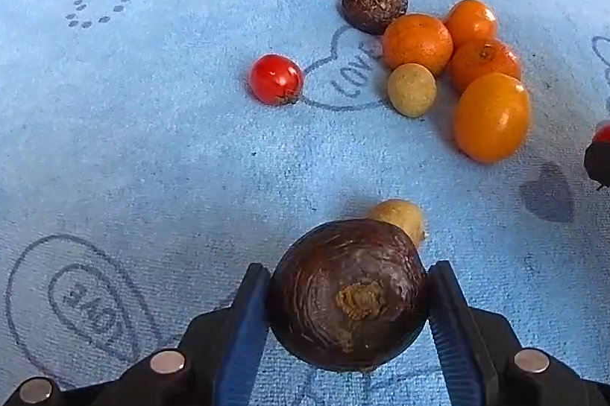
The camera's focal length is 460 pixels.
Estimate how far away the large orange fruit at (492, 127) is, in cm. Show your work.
Actual size ≈ 4.2 cm
Endpoints: (492, 73), (492, 162)
Size in pixels = 162 - 73 = 89 px
Depth = focal length × actual size / size in pixels = 460 × 4.2 / 89 = 21.7 cm
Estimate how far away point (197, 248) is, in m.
0.174
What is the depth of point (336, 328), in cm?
10.4
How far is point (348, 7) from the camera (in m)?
0.279
